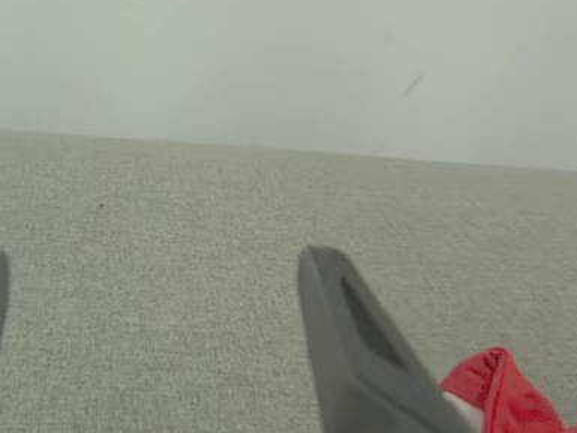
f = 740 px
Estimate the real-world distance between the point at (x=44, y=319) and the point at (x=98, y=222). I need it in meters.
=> 0.067m or so.
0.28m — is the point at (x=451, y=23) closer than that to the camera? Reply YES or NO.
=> NO
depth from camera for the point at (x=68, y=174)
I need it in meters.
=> 0.326m, roughly.
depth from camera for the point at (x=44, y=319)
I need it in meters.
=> Approximately 0.231m.
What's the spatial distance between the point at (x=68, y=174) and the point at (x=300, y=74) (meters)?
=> I get 0.270m.
